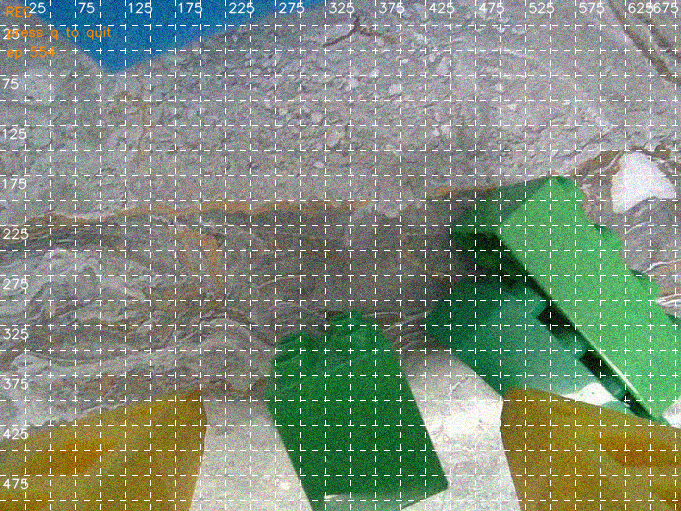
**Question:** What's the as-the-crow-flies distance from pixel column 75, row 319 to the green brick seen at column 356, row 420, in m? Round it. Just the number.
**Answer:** 0.09

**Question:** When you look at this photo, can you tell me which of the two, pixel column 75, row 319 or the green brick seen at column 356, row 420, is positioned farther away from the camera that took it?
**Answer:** pixel column 75, row 319

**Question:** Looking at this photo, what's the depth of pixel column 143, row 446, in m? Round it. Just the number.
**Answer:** 0.07

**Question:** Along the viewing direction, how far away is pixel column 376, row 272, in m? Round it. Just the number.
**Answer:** 0.12

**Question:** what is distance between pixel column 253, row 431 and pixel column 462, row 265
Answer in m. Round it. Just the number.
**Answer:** 0.08

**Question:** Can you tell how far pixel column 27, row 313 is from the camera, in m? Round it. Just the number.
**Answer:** 0.12

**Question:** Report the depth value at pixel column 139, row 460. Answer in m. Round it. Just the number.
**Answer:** 0.07

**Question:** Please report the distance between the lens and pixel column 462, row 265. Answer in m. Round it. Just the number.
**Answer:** 0.13

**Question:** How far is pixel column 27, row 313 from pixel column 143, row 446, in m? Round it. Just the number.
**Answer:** 0.08

